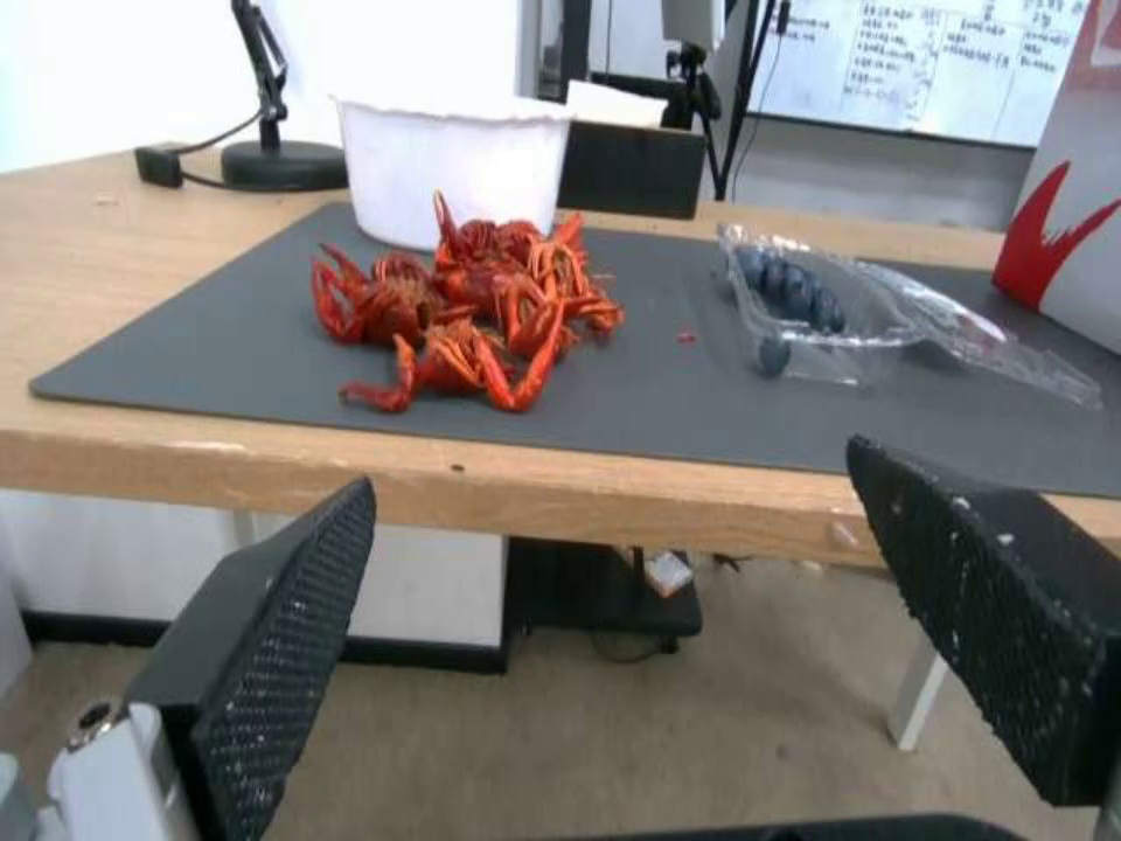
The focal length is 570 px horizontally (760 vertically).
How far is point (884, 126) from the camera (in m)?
2.399
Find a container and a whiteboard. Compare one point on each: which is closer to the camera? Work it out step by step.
Container: pixel (492, 153), depth: about 45.7 cm
Whiteboard: pixel (947, 68), depth: about 231.6 cm
Compare the depths: 45.7 < 231.6
Answer: container
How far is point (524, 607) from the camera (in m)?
1.210
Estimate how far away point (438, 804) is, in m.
0.969
